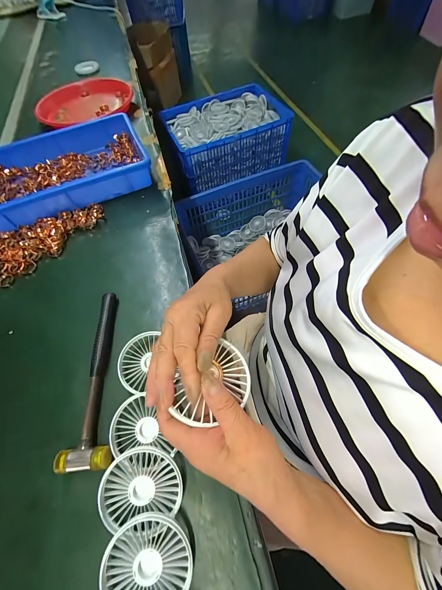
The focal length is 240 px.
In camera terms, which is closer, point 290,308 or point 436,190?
point 436,190

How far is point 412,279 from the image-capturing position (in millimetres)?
172

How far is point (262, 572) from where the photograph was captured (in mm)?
245

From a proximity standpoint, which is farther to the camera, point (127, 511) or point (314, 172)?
point (314, 172)

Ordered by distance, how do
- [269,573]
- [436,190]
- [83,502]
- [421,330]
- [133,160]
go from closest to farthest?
1. [436,190]
2. [421,330]
3. [269,573]
4. [83,502]
5. [133,160]

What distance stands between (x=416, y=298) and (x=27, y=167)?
2.562 feet

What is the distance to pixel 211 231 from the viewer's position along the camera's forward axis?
3.984 feet

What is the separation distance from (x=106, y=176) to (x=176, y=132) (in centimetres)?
102.9

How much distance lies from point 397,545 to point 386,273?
23.7 centimetres

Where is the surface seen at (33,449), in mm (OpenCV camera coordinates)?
(-243, 199, 305)

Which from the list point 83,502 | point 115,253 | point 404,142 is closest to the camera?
point 404,142

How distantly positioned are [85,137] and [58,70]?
586 millimetres

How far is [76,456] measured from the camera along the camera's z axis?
28.4cm

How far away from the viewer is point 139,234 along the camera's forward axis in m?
0.473

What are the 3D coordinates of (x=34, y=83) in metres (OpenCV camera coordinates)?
(-0.645, -0.731, 0.814)

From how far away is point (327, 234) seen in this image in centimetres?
24.4

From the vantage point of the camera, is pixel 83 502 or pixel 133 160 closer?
pixel 83 502

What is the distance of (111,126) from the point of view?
0.585m

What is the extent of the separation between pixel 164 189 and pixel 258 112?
1243 mm

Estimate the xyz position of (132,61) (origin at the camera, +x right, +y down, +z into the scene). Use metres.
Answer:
(-0.341, -0.899, 0.910)

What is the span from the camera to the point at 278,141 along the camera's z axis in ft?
4.489

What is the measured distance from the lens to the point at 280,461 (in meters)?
0.199

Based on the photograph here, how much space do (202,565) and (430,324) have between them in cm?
32.5
